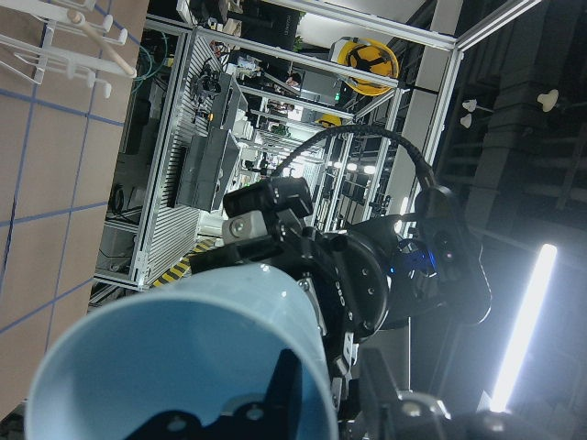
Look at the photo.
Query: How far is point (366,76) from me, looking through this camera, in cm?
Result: Around 182.0cm.
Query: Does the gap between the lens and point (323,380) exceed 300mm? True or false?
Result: false
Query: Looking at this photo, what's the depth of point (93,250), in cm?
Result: 127.6cm, roughly.
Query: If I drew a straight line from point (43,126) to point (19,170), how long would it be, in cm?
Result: ~10.3cm
